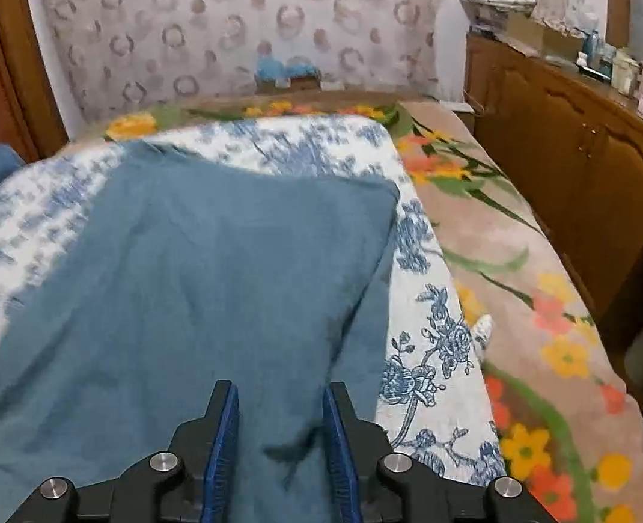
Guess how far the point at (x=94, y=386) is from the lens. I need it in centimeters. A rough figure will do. 15 cm
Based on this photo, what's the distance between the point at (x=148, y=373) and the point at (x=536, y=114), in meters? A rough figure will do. 1.61 m
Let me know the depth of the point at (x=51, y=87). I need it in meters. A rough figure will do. 1.64 m
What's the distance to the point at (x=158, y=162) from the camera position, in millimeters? 280 mm
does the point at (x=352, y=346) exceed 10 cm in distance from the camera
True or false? true
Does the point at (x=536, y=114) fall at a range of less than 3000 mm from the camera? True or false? true
